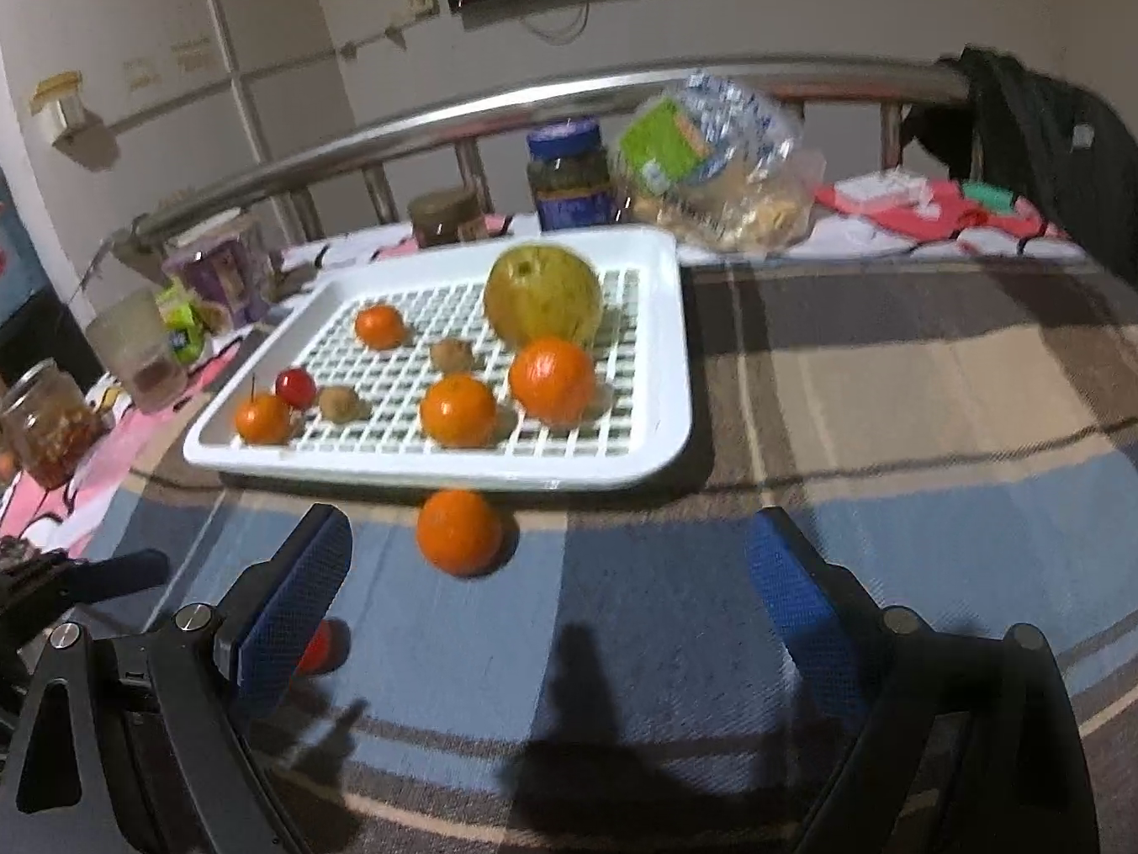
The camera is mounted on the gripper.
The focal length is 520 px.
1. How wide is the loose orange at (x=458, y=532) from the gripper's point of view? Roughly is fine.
4 cm
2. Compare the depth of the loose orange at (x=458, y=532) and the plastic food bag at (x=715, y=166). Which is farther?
The plastic food bag
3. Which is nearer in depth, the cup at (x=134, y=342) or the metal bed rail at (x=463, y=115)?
The cup
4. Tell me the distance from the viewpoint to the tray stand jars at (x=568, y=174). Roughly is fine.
40 cm
